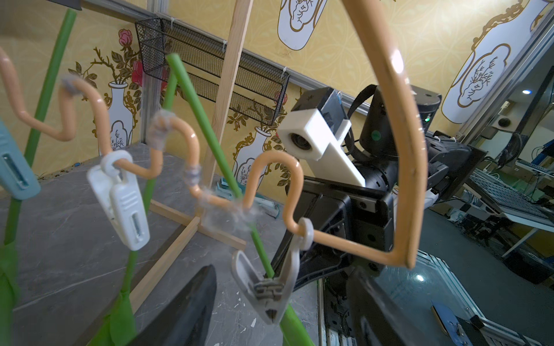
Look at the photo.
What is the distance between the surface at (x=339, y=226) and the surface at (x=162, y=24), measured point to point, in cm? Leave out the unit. 76.4
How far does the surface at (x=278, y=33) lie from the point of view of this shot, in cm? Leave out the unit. 60.4
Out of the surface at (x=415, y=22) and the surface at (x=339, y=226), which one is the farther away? surface at (x=415, y=22)
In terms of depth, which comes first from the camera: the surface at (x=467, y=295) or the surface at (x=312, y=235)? surface at (x=312, y=235)
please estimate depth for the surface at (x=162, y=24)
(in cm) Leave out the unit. 60.4
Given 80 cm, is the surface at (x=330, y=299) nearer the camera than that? Yes.
